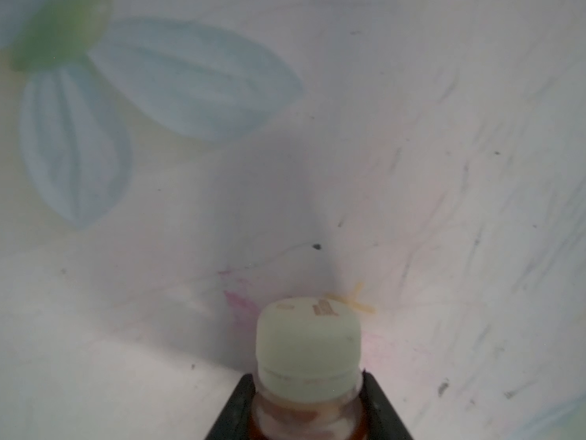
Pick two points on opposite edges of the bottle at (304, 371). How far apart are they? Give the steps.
Physical size ≈ 3.0 cm
Endpoints: (256, 371), (359, 371)
Size in pixels = 359 − 256 = 103 px
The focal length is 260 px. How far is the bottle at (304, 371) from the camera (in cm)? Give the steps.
Distance = focal length × physical size ÷ size in pixels = 260 × 3.0 ÷ 103 = 7.6 cm
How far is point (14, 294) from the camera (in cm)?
8.2
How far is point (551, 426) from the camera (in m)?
0.14
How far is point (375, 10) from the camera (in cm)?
9.1
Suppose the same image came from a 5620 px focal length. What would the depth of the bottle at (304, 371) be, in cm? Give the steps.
Distance = focal length × physical size ÷ size in pixels = 5620 × 3.0 ÷ 103 = 163.7 cm
